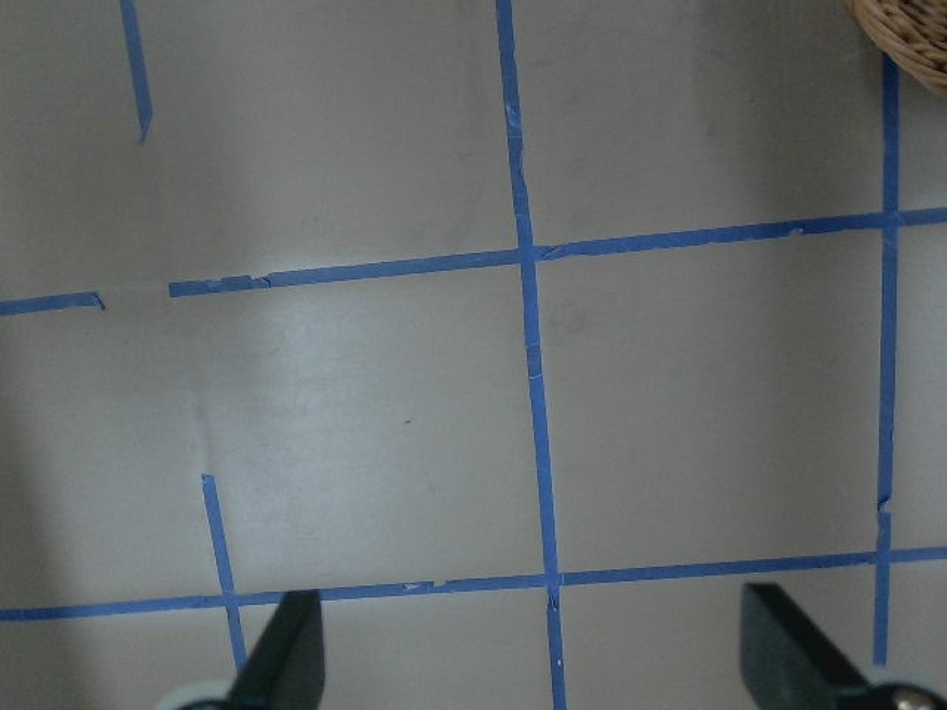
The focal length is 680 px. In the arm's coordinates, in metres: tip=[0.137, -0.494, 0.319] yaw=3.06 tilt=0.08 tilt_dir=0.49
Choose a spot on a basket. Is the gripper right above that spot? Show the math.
Basket: at (901, 30)
Where the gripper would land: (524, 377)
Offset right in the image ~ 0.198 m
Offset up in the image ~ 0.198 m
Image right, in the arm's axes = (cos(yaw), sin(yaw)) = (cos(3.06), sin(3.06)) = (-0.997, 0.082)
Image up, in the arm's axes = (-sin(yaw), cos(yaw)) = (-0.082, -0.997)
Move = offset right * image right + offset up * image up = 0.198 * (-0.997, 0.082) + 0.198 * (-0.082, -0.997) = (-0.214, -0.181) m
New position = tip + move = (0.137, -0.494) + (-0.214, -0.181) = (-0.077, -0.675) m
Length of the move = sqrt((-0.214)**2 + (-0.181)**2) = 0.280 m
Lined up (within 0.02 m)? 0.280 >= 0.02, so no
